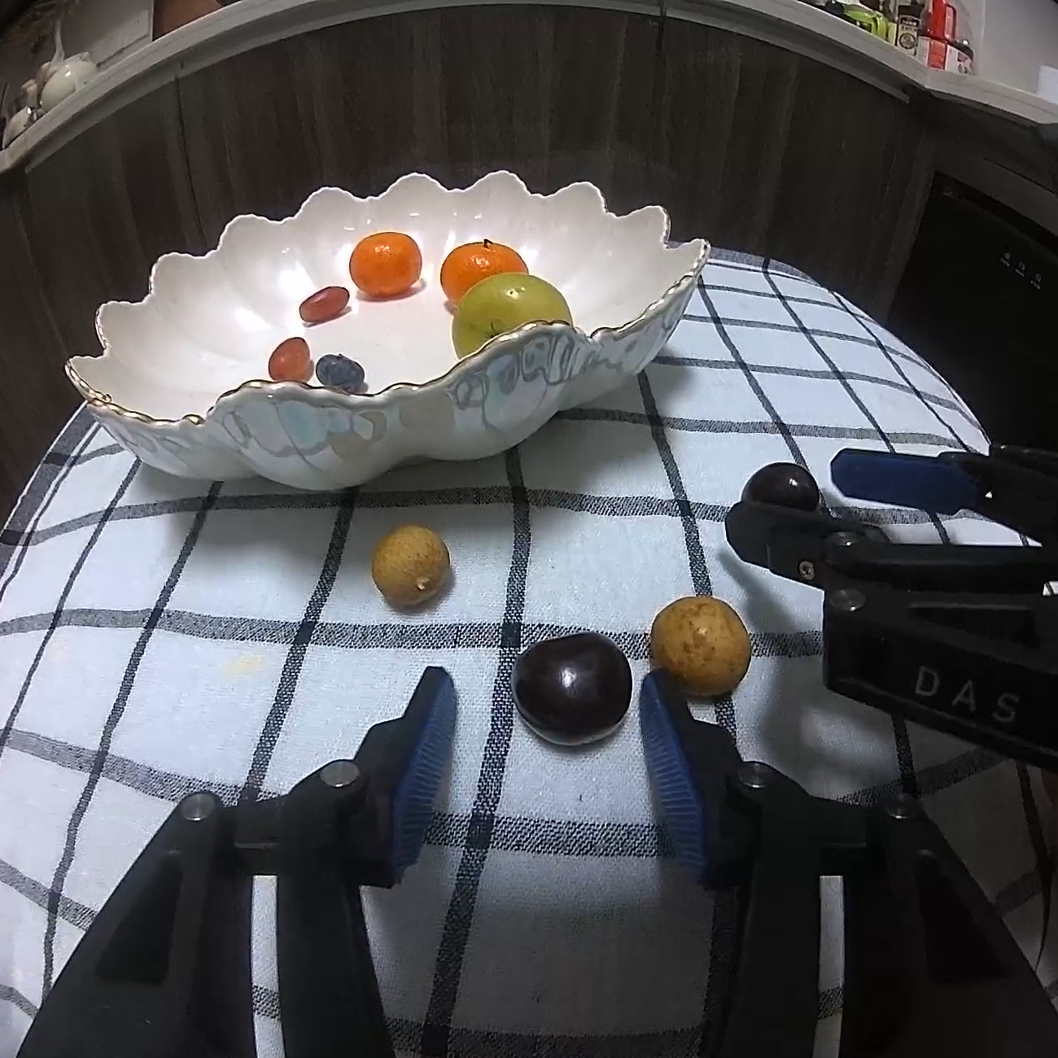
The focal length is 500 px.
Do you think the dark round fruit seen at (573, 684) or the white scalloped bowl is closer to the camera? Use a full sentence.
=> Between the white scalloped bowl and the dark round fruit seen at (573, 684), the nearer to the camera turns out to be the dark round fruit.
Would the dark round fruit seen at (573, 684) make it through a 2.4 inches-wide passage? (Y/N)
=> Y
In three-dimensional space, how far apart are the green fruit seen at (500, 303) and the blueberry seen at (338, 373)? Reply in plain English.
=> Straight-line distance, the green fruit seen at (500, 303) to the blueberry seen at (338, 373): 2.8 inches.
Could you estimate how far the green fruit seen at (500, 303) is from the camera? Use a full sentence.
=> The green fruit seen at (500, 303) appears at a camera distance of 6.6 inches.
